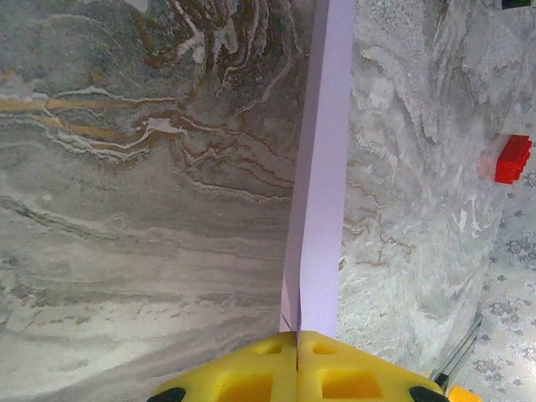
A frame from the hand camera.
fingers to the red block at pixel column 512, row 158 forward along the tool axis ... 0.34 m
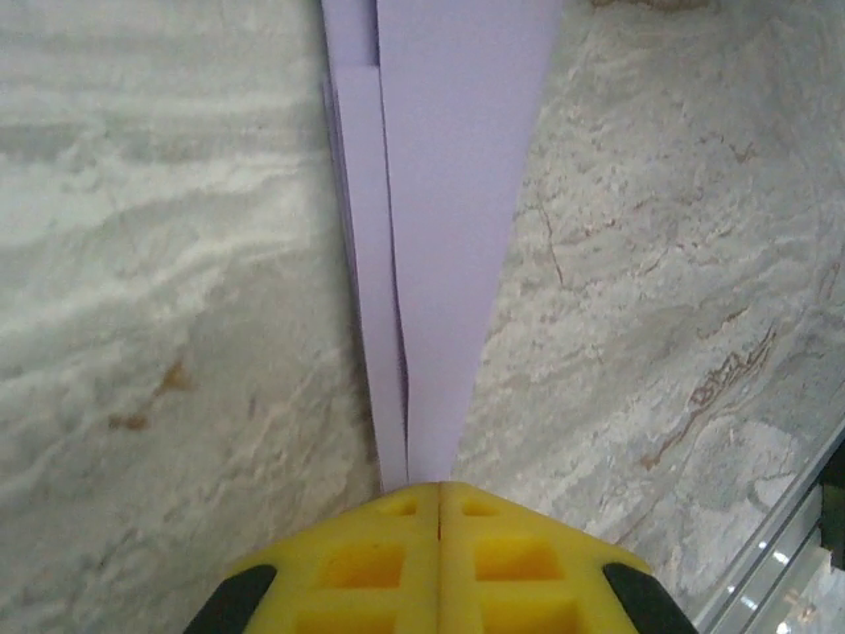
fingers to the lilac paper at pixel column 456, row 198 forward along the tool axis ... 0.02 m
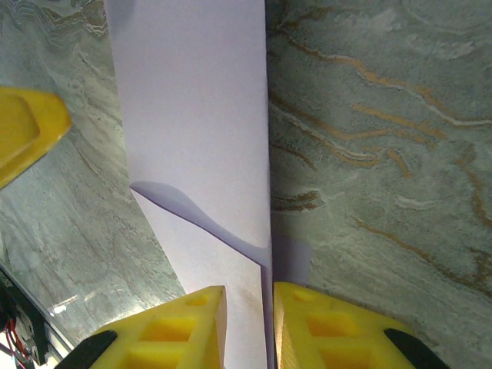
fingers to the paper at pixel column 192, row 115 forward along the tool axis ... 0.05 m
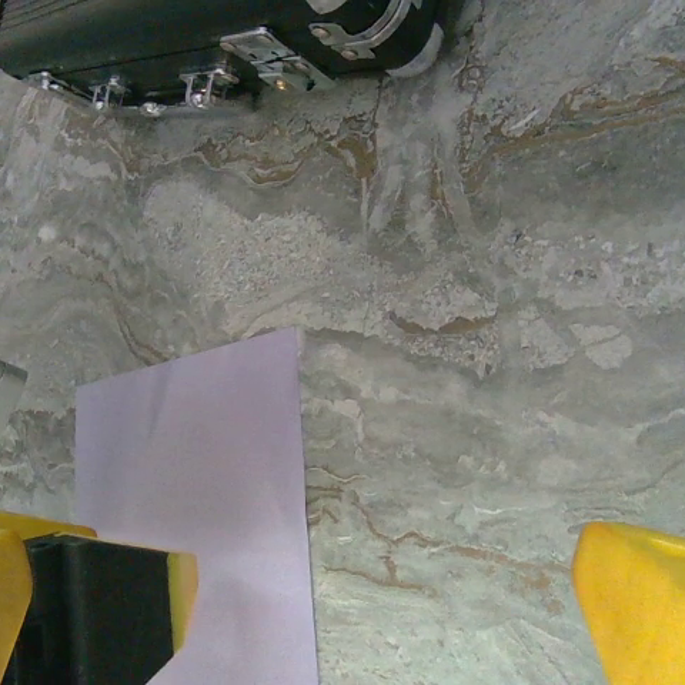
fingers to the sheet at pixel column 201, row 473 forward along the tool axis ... 0.15 m
